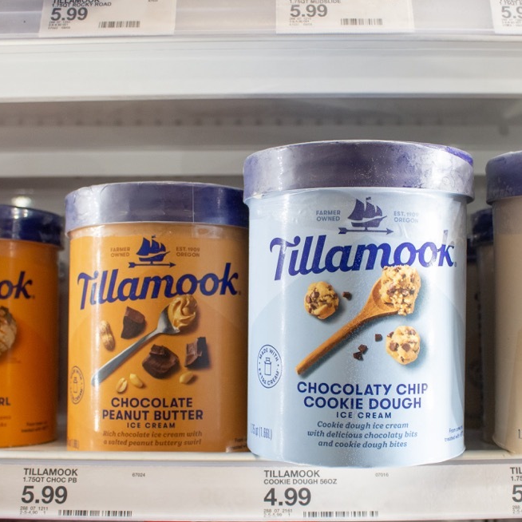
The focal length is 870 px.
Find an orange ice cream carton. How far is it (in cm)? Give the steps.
Location: (157, 318)
Endpoints: (156, 183), (157, 448)
Size in the image = √((157 - 156)² + (448 - 183)²) = 265 px
Real size ≈ 15.9 cm
Depth = focal length × real size / size in the image = 870 × 15.9 / 265 = 52.2 cm
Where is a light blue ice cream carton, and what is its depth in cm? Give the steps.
Location: (356, 301)
Endpoints: (353, 464), (358, 140)
Size in the image = √((358 - 353)² + (464 - 140)²) = 324 px
Real size ≈ 17.5 cm
Depth = focal length × real size / size in the image = 870 × 17.5 / 324 = 47.0 cm
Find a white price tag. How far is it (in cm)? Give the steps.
Location: (108, 15)
Endpoints: (41, 17), (176, 12)
Size in the image = √((176 - 41)² + (17 - 12)²) = 135 px
Real size ≈ 8.0 cm
Depth = focal length × real size / size in the image = 870 × 8.0 / 135 = 51.6 cm
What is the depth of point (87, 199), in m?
0.525
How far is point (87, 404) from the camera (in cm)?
52.3
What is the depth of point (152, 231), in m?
0.517
